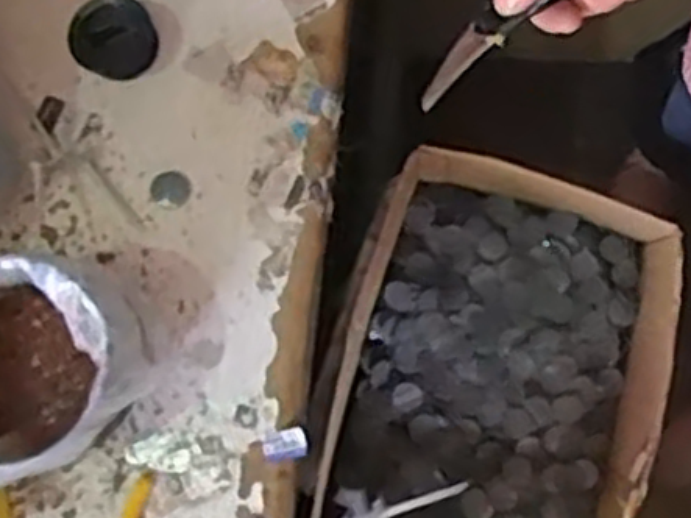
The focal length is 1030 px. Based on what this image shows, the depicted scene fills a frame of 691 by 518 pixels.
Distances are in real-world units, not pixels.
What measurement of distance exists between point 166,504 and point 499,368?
408 mm

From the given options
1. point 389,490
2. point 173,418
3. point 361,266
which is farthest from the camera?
point 361,266

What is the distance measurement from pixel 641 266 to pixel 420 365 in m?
0.27

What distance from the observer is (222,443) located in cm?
84.1

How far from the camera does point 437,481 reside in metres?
1.08

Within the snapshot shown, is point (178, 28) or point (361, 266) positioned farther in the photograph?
point (361, 266)

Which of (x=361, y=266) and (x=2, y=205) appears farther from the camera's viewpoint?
(x=361, y=266)

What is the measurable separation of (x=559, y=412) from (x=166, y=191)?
18.62 inches

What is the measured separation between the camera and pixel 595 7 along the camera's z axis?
1.580 feet

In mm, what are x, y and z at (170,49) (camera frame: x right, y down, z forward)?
(-147, -180, 906)

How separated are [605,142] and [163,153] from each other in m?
0.72

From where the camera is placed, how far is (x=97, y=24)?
35.49 inches

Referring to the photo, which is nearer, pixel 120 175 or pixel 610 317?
pixel 120 175

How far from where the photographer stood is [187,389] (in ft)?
2.80

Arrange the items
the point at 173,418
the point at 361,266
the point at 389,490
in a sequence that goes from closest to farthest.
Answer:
1. the point at 173,418
2. the point at 389,490
3. the point at 361,266

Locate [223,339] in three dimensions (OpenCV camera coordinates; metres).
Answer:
(-0.096, 0.064, 0.857)

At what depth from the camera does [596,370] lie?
108.1cm

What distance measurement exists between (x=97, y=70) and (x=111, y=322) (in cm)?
24.7

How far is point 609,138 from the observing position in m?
1.39

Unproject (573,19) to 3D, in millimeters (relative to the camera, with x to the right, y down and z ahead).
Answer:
(107, -113, 475)

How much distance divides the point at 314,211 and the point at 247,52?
15.2cm

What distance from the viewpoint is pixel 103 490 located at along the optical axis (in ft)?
2.80

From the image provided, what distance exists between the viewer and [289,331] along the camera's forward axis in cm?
85.3
